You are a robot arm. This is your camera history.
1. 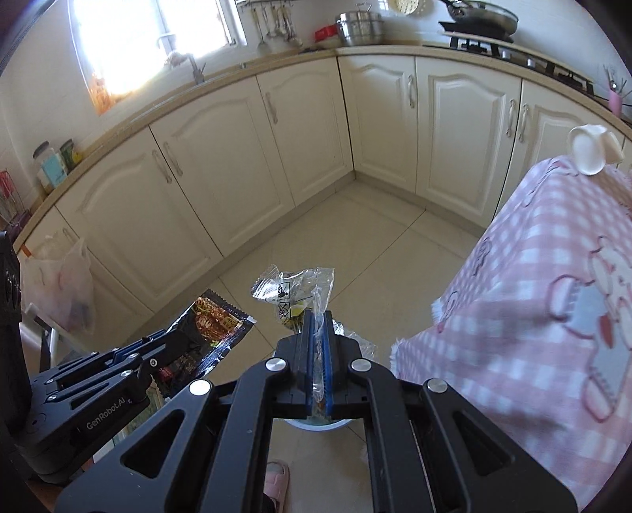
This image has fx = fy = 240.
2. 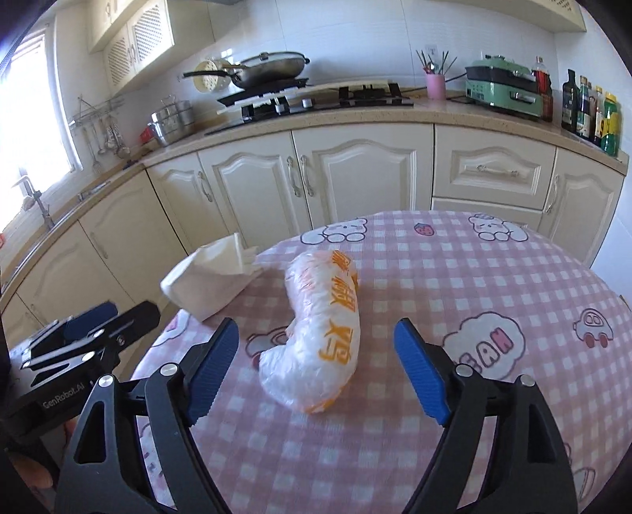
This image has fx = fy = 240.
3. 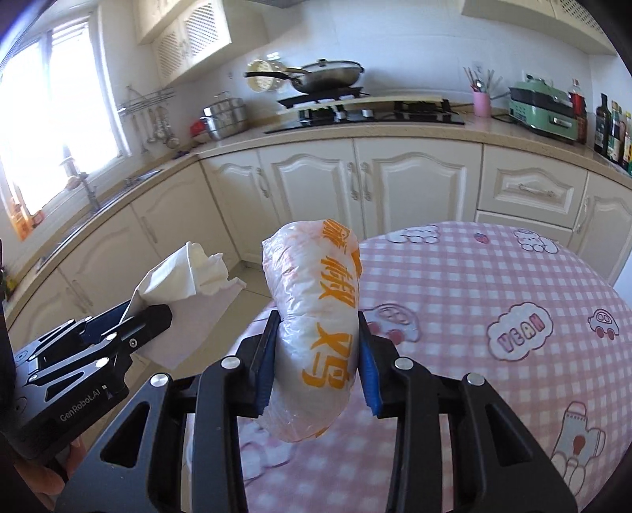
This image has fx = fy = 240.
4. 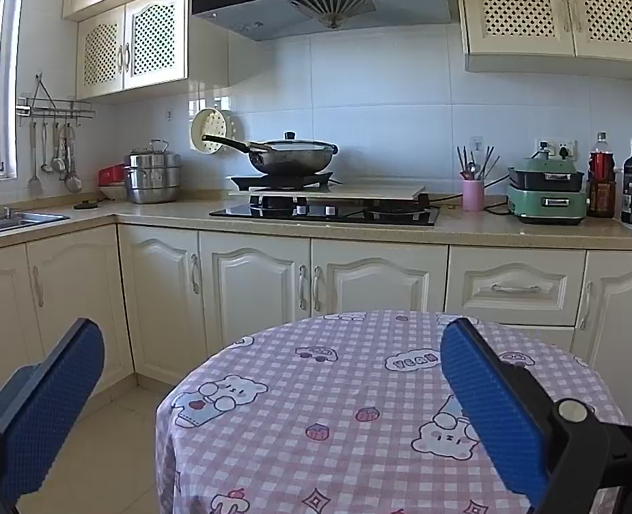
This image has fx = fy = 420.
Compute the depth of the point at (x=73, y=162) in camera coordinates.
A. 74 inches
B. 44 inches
A. 74 inches
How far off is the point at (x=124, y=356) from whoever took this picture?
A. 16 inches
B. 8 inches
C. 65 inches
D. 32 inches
C. 65 inches
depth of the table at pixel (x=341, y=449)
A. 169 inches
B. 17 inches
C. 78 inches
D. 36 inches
B. 17 inches
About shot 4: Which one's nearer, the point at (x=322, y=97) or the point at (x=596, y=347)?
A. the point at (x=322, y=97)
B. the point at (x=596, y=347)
B. the point at (x=596, y=347)
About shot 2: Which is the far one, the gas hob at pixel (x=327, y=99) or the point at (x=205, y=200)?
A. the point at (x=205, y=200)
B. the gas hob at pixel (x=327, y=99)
A. the point at (x=205, y=200)
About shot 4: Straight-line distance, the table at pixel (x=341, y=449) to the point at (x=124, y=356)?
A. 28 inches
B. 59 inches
B. 59 inches
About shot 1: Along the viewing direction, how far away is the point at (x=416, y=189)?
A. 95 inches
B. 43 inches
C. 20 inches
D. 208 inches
B. 43 inches
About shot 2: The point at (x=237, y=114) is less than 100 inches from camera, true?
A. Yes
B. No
A. Yes
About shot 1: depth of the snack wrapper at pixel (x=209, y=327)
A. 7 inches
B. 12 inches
A. 7 inches
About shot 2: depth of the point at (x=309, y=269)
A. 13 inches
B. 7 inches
B. 7 inches
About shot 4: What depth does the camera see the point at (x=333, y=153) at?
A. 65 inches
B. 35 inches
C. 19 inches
A. 65 inches
